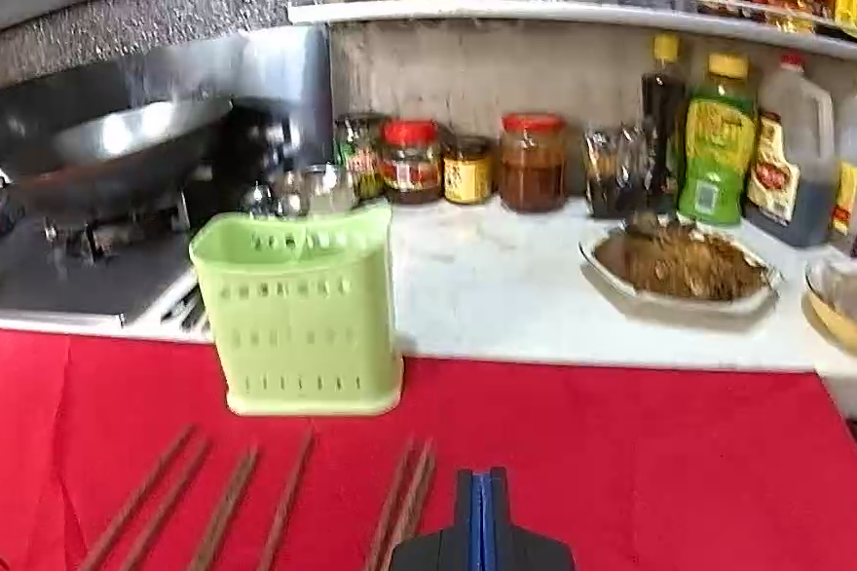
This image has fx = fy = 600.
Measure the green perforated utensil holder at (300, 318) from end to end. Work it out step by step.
Real size ≈ 15.9 cm
Edge pixels: (289, 216), (304, 415)
Apparent size = √((304 - 289)² + (415 - 216)²) = 200 px
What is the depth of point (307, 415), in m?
0.453
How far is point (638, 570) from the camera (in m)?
0.332
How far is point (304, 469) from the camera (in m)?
0.405
